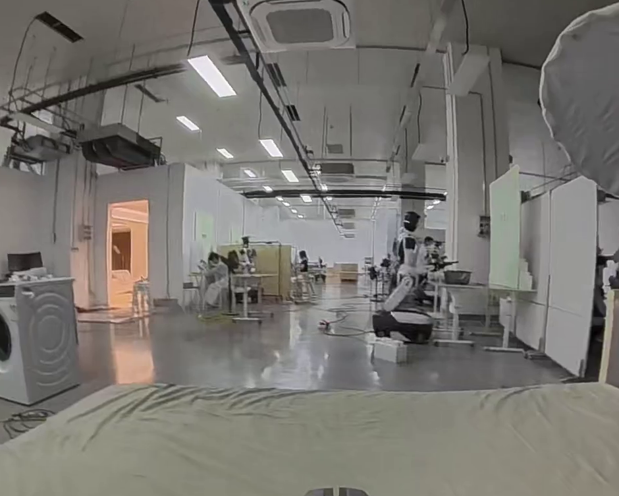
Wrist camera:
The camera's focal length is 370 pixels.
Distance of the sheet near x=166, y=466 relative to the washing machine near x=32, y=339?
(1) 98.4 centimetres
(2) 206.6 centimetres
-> (2)
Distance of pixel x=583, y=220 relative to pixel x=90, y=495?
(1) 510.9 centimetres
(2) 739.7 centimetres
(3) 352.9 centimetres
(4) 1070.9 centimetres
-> (3)
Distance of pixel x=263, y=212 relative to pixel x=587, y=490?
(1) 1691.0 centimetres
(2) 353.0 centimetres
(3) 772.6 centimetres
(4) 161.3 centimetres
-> (3)
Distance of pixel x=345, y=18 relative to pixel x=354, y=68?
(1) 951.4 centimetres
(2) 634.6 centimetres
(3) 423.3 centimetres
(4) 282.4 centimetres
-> (3)
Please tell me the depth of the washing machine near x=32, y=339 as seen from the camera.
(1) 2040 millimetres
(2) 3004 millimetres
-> (1)
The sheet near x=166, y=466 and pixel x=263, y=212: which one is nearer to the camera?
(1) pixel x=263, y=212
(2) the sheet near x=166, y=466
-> (2)
